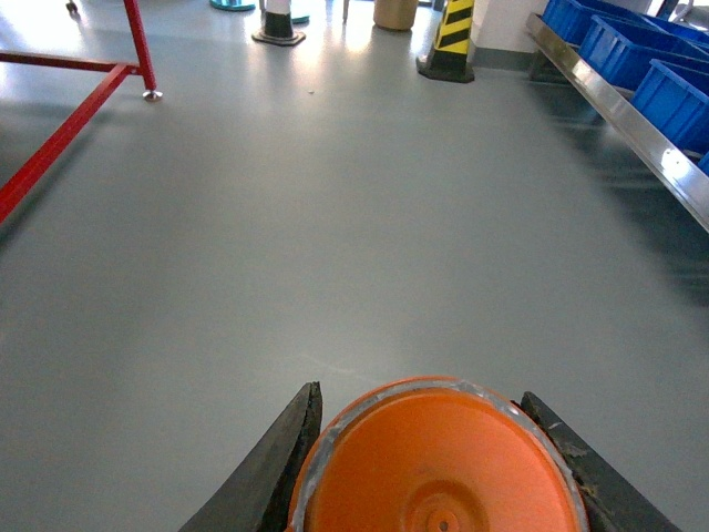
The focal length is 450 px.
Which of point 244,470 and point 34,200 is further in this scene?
point 34,200

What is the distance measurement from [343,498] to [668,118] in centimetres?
198.6

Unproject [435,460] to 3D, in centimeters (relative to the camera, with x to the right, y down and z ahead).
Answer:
(1.1, 2.9, 6.8)

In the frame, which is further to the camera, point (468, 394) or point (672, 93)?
point (672, 93)

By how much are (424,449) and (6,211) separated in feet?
5.35

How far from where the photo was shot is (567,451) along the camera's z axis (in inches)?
2.80

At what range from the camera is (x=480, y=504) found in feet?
0.21

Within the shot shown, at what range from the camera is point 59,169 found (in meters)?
1.65

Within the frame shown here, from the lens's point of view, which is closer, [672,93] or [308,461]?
[308,461]

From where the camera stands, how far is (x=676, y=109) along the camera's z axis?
1.56 meters

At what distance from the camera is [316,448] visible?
2.80 inches

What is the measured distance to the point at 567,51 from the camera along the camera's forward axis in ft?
7.15

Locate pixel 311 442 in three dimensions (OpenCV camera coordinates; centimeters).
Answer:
(-0.8, 2.8, 7.5)

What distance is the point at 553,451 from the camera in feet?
0.23

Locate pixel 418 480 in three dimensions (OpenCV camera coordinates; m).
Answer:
(0.008, 0.031, 0.067)

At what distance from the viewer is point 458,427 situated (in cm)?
7.0

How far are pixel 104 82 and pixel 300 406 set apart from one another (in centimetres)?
223.0

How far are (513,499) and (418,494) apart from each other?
1.4cm

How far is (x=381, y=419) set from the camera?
70 mm
